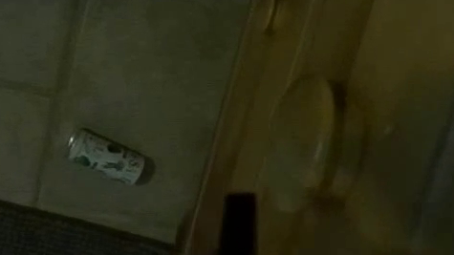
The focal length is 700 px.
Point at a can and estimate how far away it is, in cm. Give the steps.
Position in the image: (106, 158)
Endpoints: (68, 140), (152, 177)
Apparent size = sqrt((152 - 68)^2 + (177 - 140)^2) = 92 px
Physical size ≈ 12.3 cm
Depth = focal length * physical size / apparent size = 700 * 12.3 / 92 = 93.6 cm
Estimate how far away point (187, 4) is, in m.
0.89
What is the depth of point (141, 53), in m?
0.90
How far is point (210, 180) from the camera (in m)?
0.88
